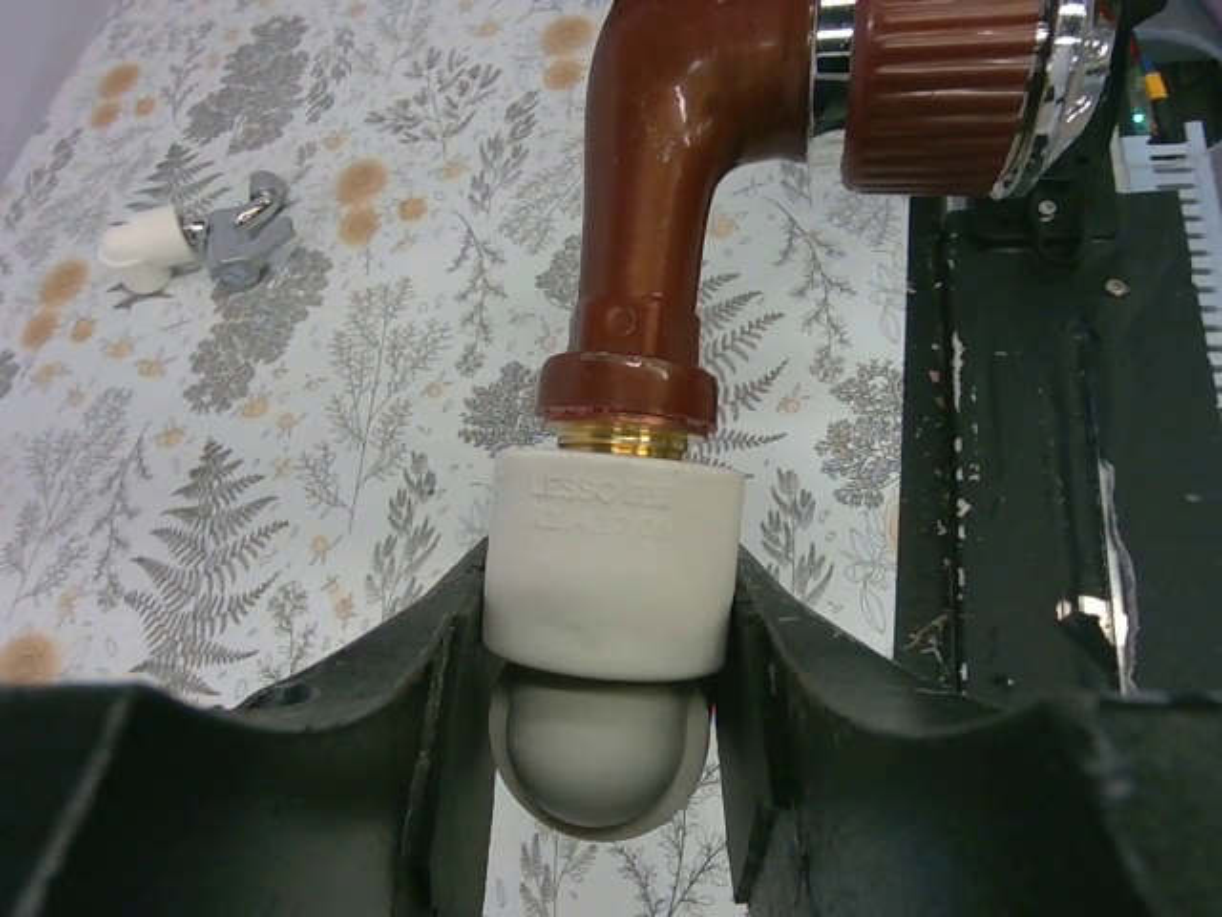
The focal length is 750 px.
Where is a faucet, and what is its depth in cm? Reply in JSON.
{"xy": [957, 96], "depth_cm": 9.8}
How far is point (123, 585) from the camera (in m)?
0.43
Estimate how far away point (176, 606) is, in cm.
41.5
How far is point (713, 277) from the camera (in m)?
0.43
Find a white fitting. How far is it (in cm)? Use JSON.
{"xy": [142, 249], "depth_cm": 48.7}
